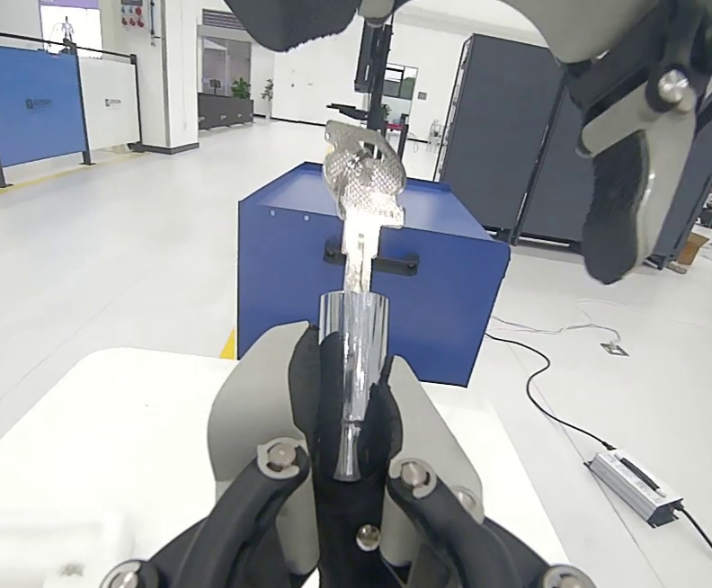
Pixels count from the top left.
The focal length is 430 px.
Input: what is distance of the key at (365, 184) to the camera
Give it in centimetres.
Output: It's roughly 13.9 cm from the lens.
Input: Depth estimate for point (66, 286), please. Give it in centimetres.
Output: Somewhere near 211.1 cm.
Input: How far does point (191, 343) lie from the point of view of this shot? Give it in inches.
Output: Somewhere near 71.0 in.
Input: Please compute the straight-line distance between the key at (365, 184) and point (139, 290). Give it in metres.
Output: Around 2.321 m, point to point.
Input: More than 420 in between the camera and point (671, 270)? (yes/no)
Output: no
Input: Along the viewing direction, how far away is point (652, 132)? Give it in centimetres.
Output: Maybe 12.7 cm.
